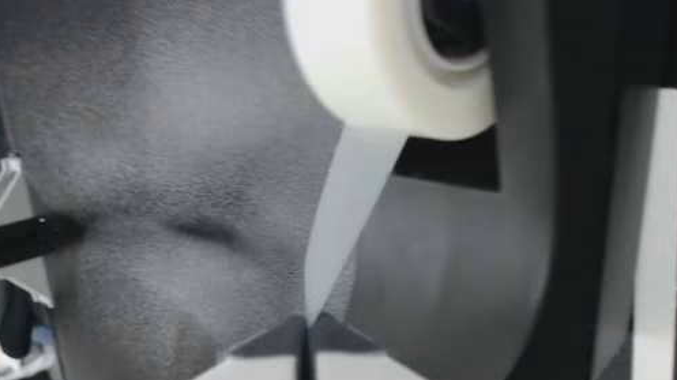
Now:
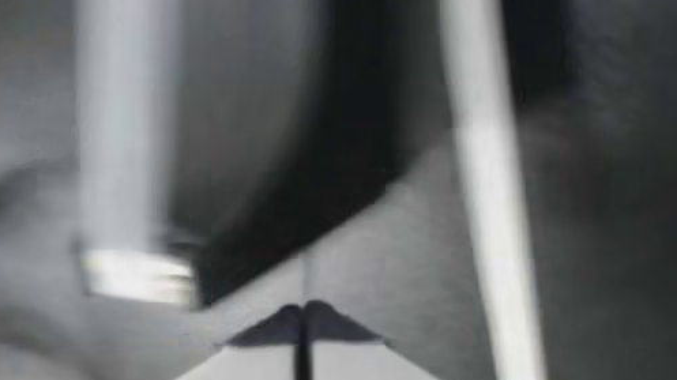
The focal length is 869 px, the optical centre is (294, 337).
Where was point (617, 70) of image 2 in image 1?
out of view
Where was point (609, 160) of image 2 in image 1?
out of view
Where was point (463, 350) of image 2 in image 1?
out of view
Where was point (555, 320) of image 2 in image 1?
out of view
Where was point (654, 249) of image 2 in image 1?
out of view
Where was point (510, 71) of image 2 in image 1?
out of view
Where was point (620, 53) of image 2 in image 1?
out of view
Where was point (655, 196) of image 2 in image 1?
out of view
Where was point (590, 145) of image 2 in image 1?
out of view
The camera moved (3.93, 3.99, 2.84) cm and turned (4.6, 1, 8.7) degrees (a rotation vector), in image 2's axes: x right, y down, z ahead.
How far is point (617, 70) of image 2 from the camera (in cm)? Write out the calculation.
Match in image 1: out of view, so can't triangulate
Depth ≈ 14.1 cm
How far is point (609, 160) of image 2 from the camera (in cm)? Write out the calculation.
Match in image 1: out of view, so can't triangulate
Depth ≈ 14.8 cm
